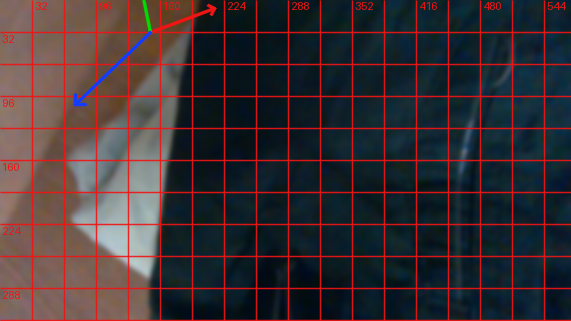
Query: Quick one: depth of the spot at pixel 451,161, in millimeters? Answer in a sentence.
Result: In this image, the depth of the spot at pixel 451,161 is roughly 181 mm.
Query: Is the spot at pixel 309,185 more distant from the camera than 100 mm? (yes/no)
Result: Yes
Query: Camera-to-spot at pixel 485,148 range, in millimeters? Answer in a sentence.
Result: The depth of the spot at pixel 485,148 is 184 mm.
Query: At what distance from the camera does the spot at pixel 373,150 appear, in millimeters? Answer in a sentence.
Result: The scene depth at the spot at pixel 373,150 is 187 mm.
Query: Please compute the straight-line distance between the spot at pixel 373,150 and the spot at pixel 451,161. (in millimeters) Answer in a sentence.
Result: The distance separating the spot at pixel 373,150 and the spot at pixel 451,161 is roughly 49 mm.
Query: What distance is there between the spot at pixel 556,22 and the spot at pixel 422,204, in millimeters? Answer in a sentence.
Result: The 3D distance between the spot at pixel 556,22 and the spot at pixel 422,204 comes to 152 mm.
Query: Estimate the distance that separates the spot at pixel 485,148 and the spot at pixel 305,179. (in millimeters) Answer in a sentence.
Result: The segment joining the spot at pixel 485,148 and the spot at pixel 305,179 has a length of 117 mm.
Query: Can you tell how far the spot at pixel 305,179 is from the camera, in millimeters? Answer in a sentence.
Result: The spot at pixel 305,179 has a depth from the camera of 196 mm.
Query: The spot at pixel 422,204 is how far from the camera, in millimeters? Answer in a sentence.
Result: The camera is separated from the spot at pixel 422,204 by 180 mm.
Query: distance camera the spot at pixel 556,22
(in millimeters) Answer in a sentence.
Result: The spot at pixel 556,22 appears at a camera distance of 190 mm.
